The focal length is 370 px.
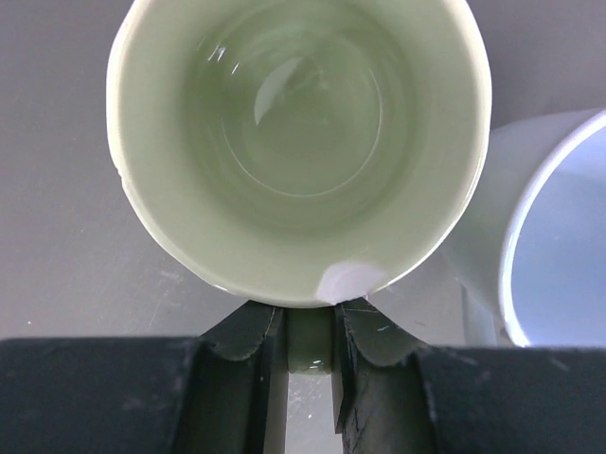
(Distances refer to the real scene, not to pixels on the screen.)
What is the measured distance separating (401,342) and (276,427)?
0.146 feet

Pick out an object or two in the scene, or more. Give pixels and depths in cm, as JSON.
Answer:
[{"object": "green mug", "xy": [298, 143], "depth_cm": 14.6}, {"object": "pale blue mug", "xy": [554, 236], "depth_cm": 20.1}]

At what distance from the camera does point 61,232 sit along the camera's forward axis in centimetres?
17.0

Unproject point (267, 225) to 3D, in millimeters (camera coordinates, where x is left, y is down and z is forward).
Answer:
(13, -1, 124)

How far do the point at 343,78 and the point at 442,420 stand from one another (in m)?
0.131

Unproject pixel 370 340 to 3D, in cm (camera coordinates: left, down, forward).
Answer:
(-1.3, 2.3, 7.6)

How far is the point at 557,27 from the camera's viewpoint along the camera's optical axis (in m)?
0.177

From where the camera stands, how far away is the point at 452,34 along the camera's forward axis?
9.3cm

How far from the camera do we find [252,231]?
119mm

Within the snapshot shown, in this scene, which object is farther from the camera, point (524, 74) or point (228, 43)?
point (524, 74)

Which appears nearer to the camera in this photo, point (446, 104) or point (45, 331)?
point (446, 104)

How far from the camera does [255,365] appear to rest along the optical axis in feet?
0.205

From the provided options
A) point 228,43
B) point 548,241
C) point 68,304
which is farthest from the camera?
point 548,241

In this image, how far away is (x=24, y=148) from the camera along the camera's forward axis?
0.521 feet

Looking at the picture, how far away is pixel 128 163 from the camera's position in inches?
3.71

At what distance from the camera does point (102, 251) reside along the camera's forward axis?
175 mm

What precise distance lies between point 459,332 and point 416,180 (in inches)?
5.61

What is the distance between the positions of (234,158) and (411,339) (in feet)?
0.305
